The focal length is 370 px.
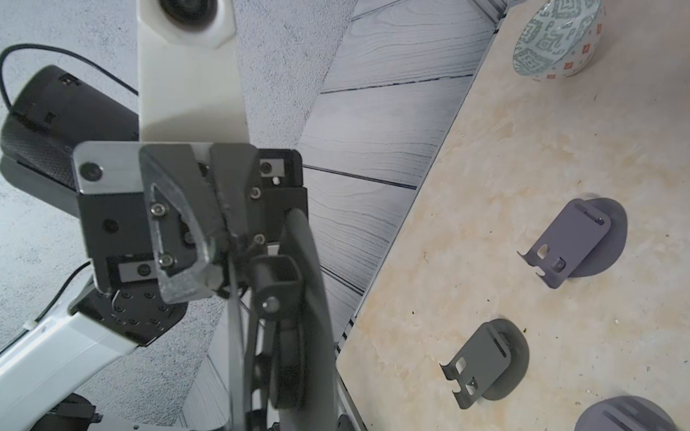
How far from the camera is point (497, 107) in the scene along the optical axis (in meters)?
0.568

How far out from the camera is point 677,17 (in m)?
0.367

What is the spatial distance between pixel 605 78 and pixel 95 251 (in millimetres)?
503

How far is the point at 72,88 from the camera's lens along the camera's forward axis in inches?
8.76

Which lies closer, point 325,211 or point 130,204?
point 130,204

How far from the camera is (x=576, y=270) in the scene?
1.139ft

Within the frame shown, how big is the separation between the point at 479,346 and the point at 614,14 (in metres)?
0.413

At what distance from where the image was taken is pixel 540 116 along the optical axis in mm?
481

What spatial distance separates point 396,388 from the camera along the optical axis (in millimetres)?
510

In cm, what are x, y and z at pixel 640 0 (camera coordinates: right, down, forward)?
(34.4, -23.2, 41.6)

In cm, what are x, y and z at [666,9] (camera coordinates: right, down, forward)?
(34.8, -20.7, 38.2)

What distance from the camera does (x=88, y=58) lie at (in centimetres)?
57.9

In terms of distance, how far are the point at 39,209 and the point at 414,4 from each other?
2.159ft

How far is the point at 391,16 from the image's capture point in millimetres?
671

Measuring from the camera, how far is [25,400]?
32.2 centimetres

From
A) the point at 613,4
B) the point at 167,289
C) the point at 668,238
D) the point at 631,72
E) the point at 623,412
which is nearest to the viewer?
the point at 167,289

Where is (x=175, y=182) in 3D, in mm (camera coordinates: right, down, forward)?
(-59, -10, 141)

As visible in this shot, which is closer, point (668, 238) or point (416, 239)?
point (668, 238)

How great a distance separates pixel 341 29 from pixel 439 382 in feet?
1.781

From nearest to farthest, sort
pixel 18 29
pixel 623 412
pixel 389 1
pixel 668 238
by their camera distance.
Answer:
pixel 623 412
pixel 668 238
pixel 18 29
pixel 389 1

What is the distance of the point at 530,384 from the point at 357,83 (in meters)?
0.526

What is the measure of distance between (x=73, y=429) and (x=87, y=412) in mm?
20
